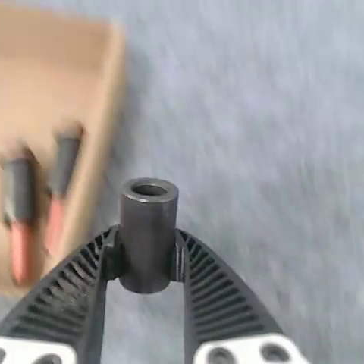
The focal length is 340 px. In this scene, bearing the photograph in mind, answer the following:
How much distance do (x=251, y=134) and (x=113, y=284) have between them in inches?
5.29

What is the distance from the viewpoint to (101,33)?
209 millimetres

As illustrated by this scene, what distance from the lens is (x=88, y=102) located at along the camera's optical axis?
0.234 m

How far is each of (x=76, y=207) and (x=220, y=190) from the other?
9.3 centimetres

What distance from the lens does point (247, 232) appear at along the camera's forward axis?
0.205 meters

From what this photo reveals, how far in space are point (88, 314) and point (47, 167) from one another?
14.6cm

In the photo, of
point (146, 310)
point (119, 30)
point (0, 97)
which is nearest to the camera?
point (146, 310)

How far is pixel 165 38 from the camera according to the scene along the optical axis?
0.273 m

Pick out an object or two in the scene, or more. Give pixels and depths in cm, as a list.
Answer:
- sleeve [148, 236]: 10.8 cm

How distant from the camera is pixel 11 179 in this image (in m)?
0.190

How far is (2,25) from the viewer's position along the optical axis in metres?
0.218

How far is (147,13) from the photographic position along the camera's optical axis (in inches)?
11.18

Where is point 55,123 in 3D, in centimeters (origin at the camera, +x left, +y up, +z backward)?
(8.4, 3.9, -22.4)

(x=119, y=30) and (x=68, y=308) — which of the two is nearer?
(x=68, y=308)

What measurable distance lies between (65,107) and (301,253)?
177 millimetres

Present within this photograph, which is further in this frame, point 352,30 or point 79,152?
point 352,30

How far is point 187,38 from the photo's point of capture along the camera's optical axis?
27.5cm

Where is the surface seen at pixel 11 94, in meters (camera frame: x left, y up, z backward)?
(0.118, 0.061, -0.233)
